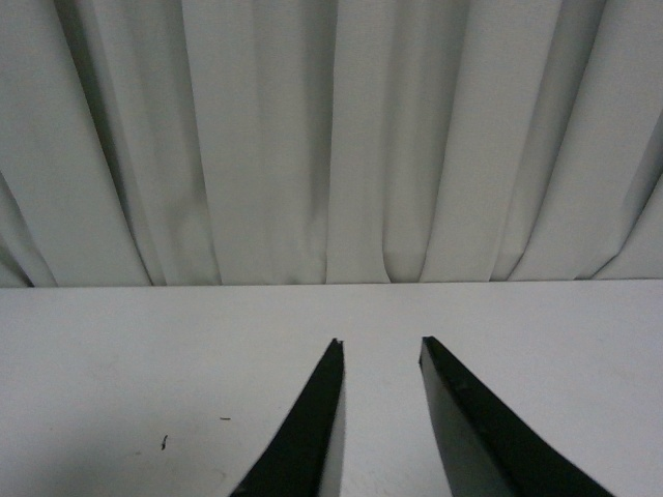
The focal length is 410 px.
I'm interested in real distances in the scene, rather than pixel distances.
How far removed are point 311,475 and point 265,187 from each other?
0.43 meters

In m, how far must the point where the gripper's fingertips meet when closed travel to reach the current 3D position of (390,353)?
0.37

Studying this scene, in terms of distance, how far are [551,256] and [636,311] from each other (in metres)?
0.12

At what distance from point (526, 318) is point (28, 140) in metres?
0.60

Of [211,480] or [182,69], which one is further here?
[182,69]

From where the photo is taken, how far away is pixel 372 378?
428 mm

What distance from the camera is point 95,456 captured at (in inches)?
13.92

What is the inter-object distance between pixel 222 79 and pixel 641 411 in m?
0.51

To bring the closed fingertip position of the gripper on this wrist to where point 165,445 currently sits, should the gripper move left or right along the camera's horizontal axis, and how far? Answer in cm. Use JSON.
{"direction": "left", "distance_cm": 15.5}

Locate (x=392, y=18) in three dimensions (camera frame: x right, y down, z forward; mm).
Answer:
(52, -204, 355)

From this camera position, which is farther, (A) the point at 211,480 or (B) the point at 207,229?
(B) the point at 207,229

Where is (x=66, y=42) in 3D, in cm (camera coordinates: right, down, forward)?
(-27.0, -21.5, 41.6)

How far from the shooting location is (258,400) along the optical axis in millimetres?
405

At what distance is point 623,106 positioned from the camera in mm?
398

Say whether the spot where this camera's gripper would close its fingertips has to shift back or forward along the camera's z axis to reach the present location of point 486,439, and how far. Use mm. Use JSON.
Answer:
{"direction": "back", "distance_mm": 34}

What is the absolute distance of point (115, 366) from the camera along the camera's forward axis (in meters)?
0.45

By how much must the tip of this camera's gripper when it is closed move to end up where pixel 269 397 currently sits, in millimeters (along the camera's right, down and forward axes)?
(-69, 120, 308)

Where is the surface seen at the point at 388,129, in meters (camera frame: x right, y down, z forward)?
(0.059, -0.128, 0.426)

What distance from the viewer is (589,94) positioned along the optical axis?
15.56 inches

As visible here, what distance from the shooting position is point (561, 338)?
1.562ft

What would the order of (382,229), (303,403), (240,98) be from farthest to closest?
1. (382,229)
2. (240,98)
3. (303,403)

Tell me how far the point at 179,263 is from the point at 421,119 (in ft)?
1.16

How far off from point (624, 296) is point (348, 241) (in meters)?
0.38

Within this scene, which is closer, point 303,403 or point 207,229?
point 303,403

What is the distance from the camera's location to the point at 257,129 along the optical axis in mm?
423

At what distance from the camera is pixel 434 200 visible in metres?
0.49

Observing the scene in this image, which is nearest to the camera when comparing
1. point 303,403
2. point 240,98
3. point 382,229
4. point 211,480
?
point 303,403
